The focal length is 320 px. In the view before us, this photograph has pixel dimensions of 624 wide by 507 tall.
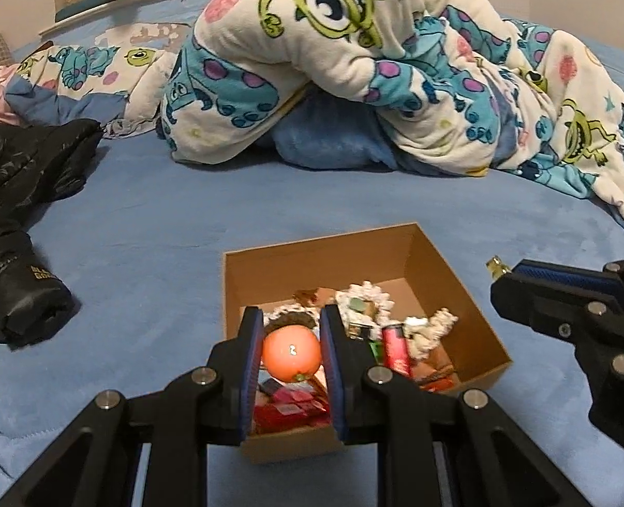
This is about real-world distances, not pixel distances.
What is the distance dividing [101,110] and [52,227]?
1.701 feet

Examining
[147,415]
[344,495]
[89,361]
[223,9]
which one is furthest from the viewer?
[223,9]

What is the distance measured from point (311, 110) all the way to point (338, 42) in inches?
6.18

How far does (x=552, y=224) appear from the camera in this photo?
43.5 cm

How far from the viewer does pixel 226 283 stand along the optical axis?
0.889ft

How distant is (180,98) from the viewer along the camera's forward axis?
0.489 m

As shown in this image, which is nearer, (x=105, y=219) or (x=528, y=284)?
(x=528, y=284)

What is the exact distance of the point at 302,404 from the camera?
212 mm

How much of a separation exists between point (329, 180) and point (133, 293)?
37.4 cm

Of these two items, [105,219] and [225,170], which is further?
[225,170]

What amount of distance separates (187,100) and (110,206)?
24.5cm

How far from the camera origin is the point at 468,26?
1.767ft

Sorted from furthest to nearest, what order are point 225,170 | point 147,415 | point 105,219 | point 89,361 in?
1. point 225,170
2. point 105,219
3. point 89,361
4. point 147,415

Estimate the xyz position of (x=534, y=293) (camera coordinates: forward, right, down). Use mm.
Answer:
(95, 81, 16)

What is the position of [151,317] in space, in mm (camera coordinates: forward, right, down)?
(323, -180, 76)

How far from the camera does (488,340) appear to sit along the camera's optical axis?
0.216 meters

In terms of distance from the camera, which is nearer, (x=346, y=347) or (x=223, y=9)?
(x=346, y=347)

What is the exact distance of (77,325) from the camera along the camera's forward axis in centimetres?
30.1

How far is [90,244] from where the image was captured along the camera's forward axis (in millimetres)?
422

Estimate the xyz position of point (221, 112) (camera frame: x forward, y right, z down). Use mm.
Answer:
(481, -150, -235)

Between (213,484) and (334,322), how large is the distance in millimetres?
197

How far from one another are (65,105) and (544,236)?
1.312m

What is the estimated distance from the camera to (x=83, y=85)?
0.752m
